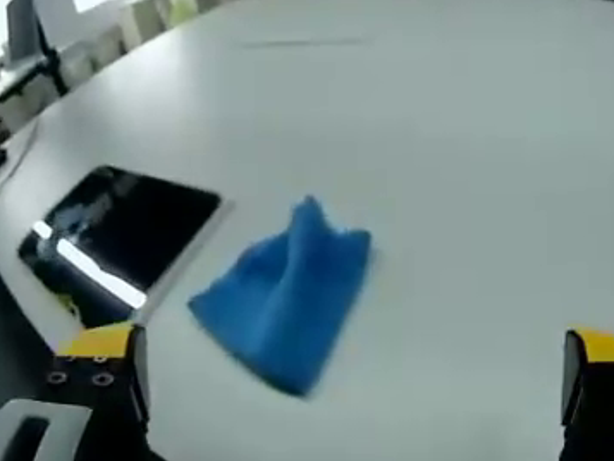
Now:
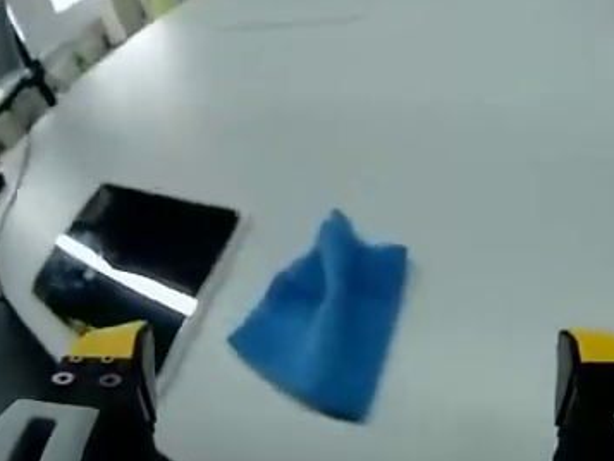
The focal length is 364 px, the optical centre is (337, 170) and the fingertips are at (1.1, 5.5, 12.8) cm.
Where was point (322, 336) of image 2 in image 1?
[278, 308]
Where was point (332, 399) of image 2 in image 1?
[279, 372]
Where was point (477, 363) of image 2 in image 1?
[433, 353]
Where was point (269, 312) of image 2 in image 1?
[232, 283]
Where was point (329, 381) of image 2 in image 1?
[279, 353]
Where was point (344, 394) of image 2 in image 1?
[292, 368]
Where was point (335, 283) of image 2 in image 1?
[297, 260]
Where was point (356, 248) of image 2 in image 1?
[325, 233]
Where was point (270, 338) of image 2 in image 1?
[230, 306]
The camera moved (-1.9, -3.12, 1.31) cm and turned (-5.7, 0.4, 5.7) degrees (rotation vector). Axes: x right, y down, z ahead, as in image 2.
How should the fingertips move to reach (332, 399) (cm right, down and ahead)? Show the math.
Match in image 1: (279, 372)
Lens distortion: too large to triangulate
Depth ≈ 16.0 cm
Right of the camera ≈ -0.3 cm
Down from the camera ≈ 11.8 cm
Offset = (right, down, depth) - fingertips = (-0.3, 11.8, 16.0) - (1.1, 5.5, 12.8) = (-1.4, 6.3, 3.2) cm
Would the fingertips close on that exact spot? no
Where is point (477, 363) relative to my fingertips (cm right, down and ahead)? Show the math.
Match in image 1: (433, 353)
Lens distortion: too large to triangulate
Depth ≈ 16.7 cm
Right of the camera ≈ 7.6 cm
Down from the camera ≈ 10.5 cm
Offset = (right, down, depth) - fingertips = (7.6, 10.5, 16.7) - (1.1, 5.5, 12.8) = (6.5, 5.0, 3.9) cm
Would the fingertips close on that exact spot? no
